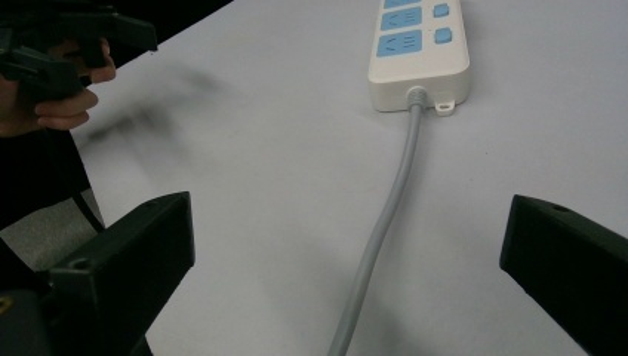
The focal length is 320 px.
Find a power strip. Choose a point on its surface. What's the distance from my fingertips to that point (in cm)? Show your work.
Where the fingertips would meet: at (339, 196), depth ≈ 11.2 cm
Power strip: at (419, 54), depth ≈ 23.8 cm
Ahead = object depth − fingertip depth = 23.8 − 11.2 = 12.6 cm
Right of the fingertips ≈ 7.0 cm
Down from the fingertips ≈ -9.8 cm
Straight-line distance = √(ahead² + right² + down²) = √(12.6² + 7.0² + (-9.8)²) = 17.4 cm
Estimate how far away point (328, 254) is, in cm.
18.9
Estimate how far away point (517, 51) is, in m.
0.25
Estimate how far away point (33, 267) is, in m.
1.28
